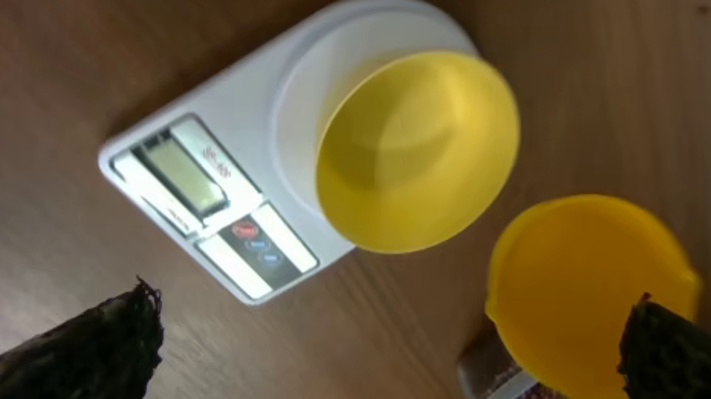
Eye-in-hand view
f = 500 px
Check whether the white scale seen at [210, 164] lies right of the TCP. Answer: Nope.
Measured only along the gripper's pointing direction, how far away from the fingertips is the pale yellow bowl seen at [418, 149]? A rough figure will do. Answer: It's 21 centimeters.
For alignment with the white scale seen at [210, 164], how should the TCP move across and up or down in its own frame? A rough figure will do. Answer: In the gripper's frame, pointing the fingers straight at the white scale seen at [210, 164] calls for a shift of 11 centimeters left and 6 centimeters down.
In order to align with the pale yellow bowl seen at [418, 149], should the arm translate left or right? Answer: Hmm, right.
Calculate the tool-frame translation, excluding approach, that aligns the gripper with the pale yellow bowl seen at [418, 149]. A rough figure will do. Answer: Move the gripper 1 centimeter to the right and 7 centimeters down.
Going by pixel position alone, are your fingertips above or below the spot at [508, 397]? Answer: In the frame, the fingertips are above the spot at [508, 397].
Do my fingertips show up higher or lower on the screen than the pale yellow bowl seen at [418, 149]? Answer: In the picture, the fingertips appear lower than the pale yellow bowl seen at [418, 149].
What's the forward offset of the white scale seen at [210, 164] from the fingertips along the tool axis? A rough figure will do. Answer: Around 18 centimeters to go.
